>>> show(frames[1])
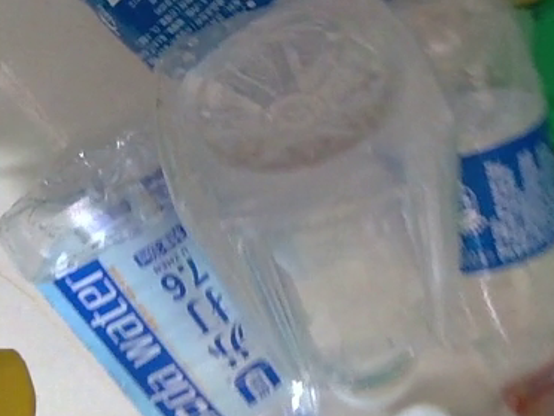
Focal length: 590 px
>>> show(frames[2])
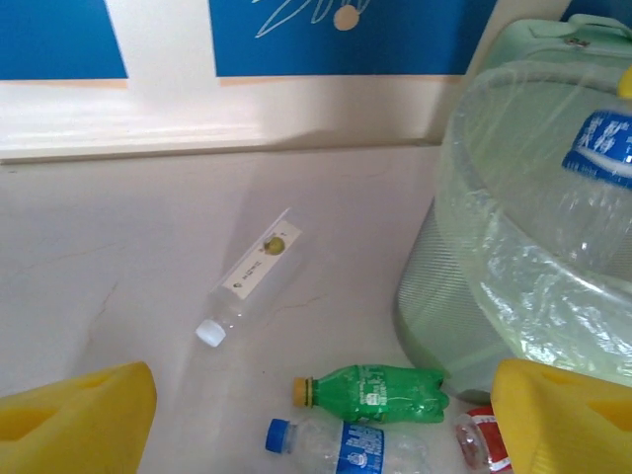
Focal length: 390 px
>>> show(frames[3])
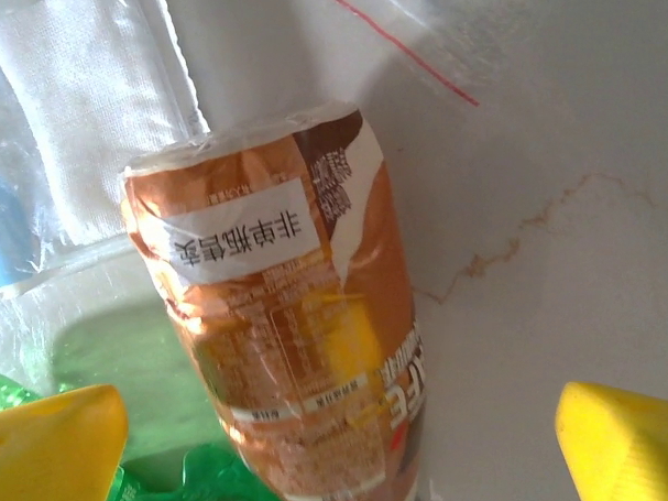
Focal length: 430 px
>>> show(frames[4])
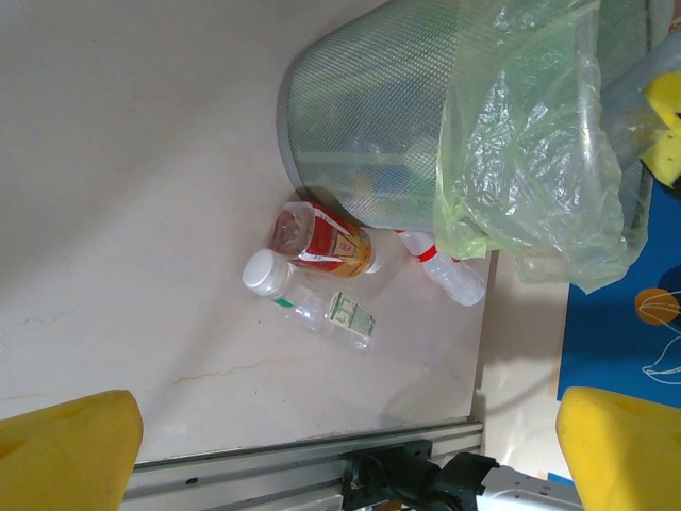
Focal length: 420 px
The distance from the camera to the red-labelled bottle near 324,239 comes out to 39 centimetres.
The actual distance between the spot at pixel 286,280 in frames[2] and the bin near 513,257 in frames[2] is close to 33 centimetres.
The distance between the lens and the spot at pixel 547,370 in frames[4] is 77 centimetres.
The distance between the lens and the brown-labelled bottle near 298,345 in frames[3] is 9 centimetres.
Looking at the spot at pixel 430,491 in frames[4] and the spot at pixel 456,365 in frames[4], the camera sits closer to the spot at pixel 430,491 in frames[4].
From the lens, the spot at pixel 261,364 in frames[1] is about 20 centimetres away.
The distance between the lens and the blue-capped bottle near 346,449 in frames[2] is 36 centimetres.
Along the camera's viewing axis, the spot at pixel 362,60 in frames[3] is 12 centimetres out.
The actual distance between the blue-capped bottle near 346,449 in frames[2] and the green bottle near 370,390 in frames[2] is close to 6 centimetres.
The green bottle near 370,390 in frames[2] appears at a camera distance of 39 centimetres.
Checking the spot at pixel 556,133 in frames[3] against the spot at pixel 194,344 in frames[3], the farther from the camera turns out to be the spot at pixel 556,133 in frames[3].
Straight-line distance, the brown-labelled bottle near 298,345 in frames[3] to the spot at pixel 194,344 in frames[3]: 2 centimetres.
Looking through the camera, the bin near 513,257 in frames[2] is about 24 centimetres away.
